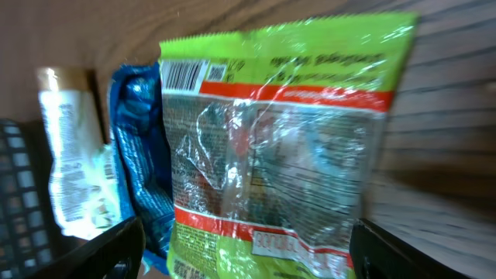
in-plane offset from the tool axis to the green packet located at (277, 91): 16mm right, 40mm up
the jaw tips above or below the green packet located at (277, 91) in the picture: below
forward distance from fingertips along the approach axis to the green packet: 52mm
